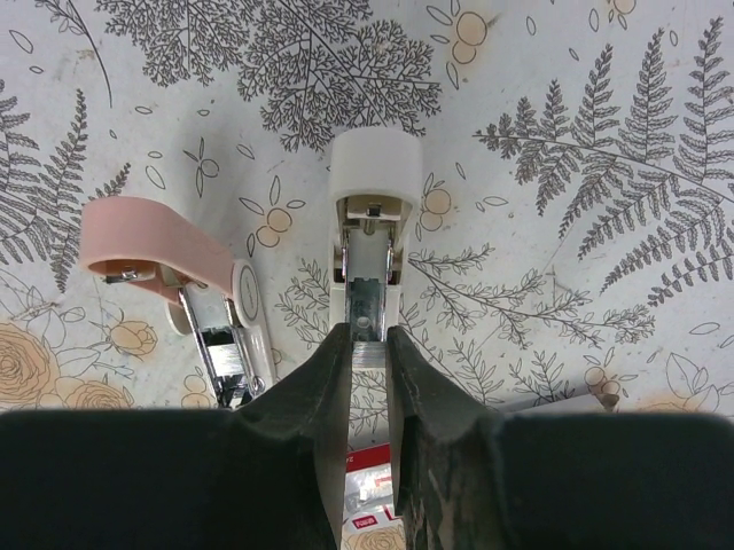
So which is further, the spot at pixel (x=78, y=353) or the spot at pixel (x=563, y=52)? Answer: spot at pixel (x=78, y=353)
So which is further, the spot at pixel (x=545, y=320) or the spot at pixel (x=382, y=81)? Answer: spot at pixel (x=545, y=320)
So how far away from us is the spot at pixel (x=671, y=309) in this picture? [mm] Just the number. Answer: 187
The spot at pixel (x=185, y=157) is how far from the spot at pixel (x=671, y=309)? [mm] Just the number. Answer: 204
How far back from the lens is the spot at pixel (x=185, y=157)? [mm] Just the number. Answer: 164
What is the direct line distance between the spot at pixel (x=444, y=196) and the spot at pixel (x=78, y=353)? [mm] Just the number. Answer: 165
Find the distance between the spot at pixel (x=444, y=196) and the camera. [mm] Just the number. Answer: 171
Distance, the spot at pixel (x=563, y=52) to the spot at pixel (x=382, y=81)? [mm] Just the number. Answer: 64
